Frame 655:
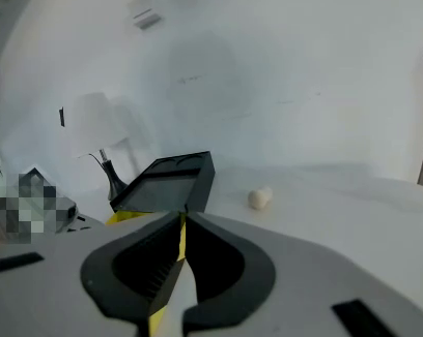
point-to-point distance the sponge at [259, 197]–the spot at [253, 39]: 0.417 m
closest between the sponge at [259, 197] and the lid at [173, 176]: the sponge
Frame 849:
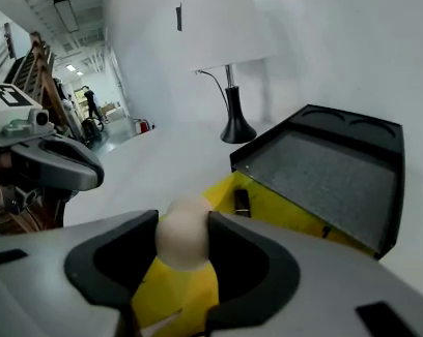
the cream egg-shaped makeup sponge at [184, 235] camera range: 0.097 m
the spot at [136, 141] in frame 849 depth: 0.519 m
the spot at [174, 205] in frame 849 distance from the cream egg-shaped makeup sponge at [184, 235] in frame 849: 0.024 m
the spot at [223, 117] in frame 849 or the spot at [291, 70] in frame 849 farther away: the spot at [223, 117] in frame 849
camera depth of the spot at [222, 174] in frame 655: 0.523 m
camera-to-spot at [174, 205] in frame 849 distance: 0.112 m
